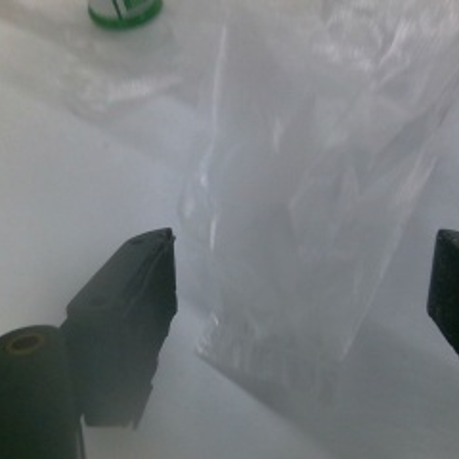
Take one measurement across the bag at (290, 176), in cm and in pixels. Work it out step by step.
True span ≈ 8.7 cm
Endpoints: (195, 160), (413, 198)
Span in pixels = √((413 − 195)² + (198 − 160)²) = 221 px
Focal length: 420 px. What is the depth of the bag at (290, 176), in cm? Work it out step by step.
Distance from the camera = focal length × true span ÷ span in pixels = 420 × 8.7 ÷ 221 = 16.5 cm
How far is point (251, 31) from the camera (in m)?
0.204
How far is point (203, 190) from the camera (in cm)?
16.3
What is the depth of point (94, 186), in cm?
16.7
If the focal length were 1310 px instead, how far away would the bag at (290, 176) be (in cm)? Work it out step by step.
Distance from the camera = focal length × true span ÷ span in pixels = 1310 × 8.7 ÷ 221 = 51.6 cm
